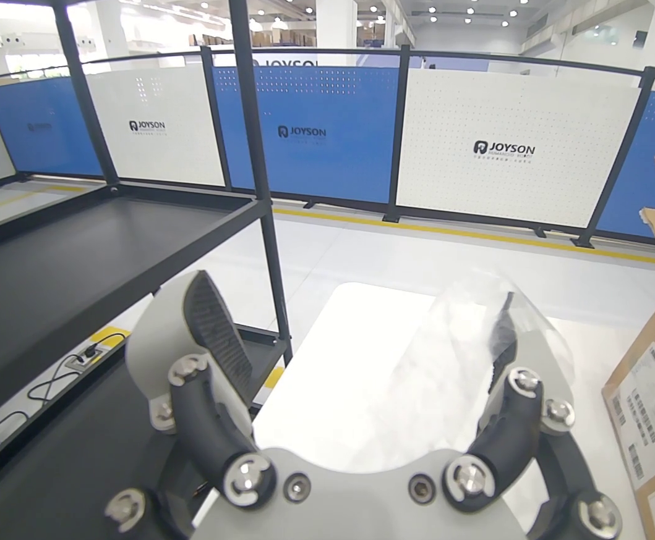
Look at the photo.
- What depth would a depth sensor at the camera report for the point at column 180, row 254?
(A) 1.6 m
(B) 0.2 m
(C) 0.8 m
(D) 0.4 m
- D
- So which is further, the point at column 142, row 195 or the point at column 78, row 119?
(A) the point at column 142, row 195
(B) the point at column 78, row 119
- B
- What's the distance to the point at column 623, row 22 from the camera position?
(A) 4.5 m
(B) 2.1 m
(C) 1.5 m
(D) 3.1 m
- D
